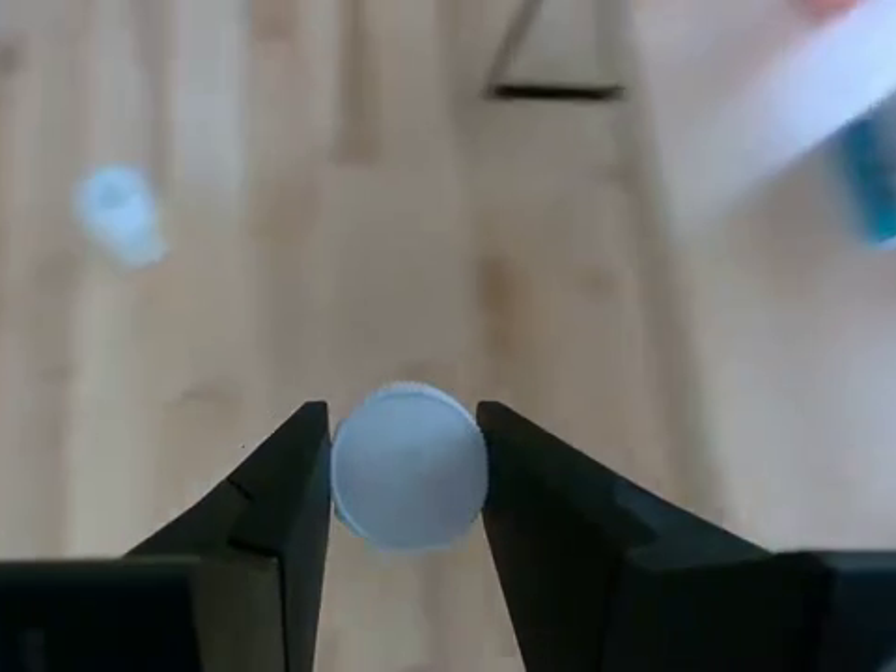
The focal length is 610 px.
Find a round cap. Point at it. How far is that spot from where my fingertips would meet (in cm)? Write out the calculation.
Where the fingertips would meet: at (420, 437), depth ≈ 10.9 cm
Round cap: at (407, 465), depth ≈ 9.9 cm
Forward = object depth − fingertip depth = 9.9 − 10.9 = -1.0 cm
Right of the fingertips ≈ -0.3 cm
Down from the fingertips ≈ 0.3 cm
Distance = √(forward² + right² + down²) = √((-1.0)² + (-0.3)² + 0.3²) = 1.1 cm
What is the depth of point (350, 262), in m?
0.357
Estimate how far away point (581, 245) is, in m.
0.374
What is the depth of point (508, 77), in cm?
40.5
